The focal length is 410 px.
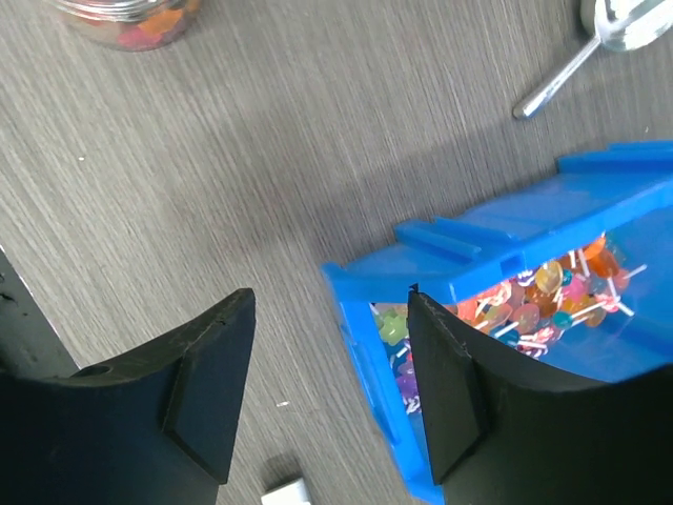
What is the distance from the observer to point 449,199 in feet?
0.928

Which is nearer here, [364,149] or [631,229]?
[364,149]

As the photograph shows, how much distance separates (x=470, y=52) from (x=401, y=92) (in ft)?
0.182

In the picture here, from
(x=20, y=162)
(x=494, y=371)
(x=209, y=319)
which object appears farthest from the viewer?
(x=20, y=162)

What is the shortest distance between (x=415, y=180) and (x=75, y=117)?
200 millimetres

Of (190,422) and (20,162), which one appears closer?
(190,422)

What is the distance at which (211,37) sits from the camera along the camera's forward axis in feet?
0.736

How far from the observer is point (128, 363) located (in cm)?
8.0

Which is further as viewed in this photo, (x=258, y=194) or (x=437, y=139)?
(x=437, y=139)

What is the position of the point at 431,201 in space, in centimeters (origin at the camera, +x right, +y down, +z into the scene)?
(6.3, -3.4, 27.9)

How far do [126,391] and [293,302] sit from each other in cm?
20.7

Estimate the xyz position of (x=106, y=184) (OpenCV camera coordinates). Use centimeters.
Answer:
(-12.7, -3.7, 22.5)

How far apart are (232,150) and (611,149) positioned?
24.1cm

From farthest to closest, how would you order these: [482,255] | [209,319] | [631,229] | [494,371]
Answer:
[631,229] → [482,255] → [209,319] → [494,371]

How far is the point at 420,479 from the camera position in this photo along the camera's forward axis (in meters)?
0.246

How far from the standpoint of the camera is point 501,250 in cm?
17.5

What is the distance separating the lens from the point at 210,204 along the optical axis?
24.2cm

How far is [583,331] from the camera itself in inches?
12.62

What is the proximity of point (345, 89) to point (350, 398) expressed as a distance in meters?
0.207

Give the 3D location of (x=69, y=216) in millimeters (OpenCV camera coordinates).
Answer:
(-146, -20, 223)

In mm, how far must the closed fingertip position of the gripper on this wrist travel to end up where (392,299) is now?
50

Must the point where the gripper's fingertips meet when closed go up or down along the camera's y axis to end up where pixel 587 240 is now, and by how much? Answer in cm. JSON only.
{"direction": "up", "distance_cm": 2.3}

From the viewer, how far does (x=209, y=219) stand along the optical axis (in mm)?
243

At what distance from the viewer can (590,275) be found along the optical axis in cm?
30.5

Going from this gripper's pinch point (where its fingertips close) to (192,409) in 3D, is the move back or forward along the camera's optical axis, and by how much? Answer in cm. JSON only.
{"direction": "back", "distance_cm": 6.2}

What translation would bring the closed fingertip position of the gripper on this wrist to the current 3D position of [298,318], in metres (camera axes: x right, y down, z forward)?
(-0.023, 0.025, 0.121)

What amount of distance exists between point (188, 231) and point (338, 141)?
10.5 centimetres
